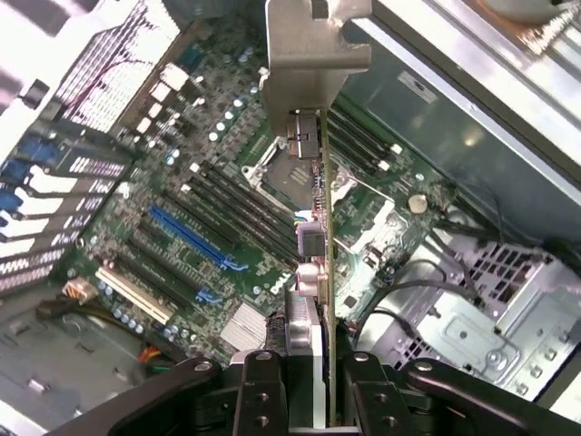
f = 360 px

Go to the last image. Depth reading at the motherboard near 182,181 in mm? 361mm
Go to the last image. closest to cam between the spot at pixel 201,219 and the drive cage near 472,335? The drive cage near 472,335
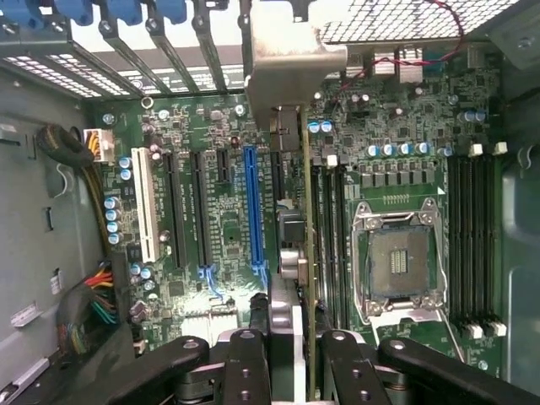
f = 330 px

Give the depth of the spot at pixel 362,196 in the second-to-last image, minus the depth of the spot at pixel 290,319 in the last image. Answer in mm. 249mm
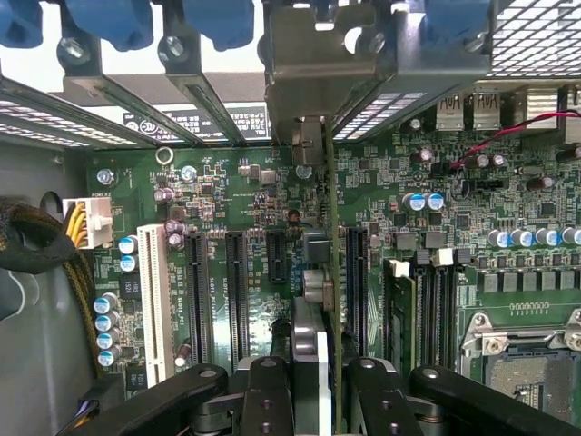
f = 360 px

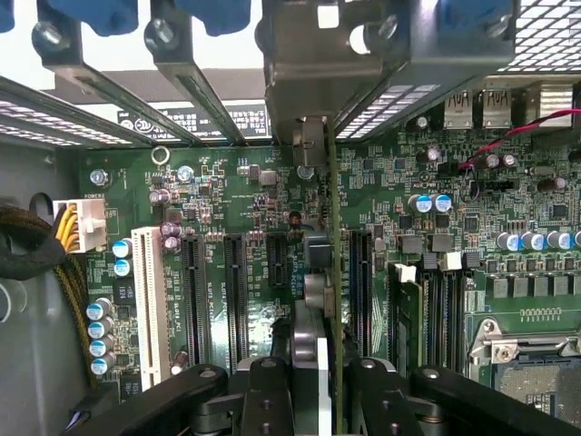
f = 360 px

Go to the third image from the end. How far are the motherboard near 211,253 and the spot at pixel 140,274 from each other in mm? 57mm
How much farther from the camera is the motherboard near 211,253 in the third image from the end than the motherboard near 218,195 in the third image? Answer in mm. 79mm
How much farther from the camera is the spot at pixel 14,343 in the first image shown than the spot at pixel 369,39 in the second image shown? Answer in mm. 53mm
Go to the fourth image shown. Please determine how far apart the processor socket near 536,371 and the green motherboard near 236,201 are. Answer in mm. 178mm
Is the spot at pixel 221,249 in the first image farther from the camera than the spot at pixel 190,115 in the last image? Yes
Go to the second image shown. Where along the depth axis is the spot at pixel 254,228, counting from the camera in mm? 255mm
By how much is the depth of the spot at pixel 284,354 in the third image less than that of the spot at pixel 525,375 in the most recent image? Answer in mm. 64mm
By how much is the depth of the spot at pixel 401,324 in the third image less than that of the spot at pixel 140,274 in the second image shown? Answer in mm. 86mm
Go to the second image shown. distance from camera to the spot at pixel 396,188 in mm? 267mm
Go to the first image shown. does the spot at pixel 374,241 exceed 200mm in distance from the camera Yes
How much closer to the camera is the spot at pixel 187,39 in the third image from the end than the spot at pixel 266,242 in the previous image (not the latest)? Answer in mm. 29mm
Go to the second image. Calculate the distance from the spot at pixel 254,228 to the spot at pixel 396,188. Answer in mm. 119mm
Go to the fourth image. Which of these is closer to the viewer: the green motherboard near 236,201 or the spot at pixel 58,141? The spot at pixel 58,141
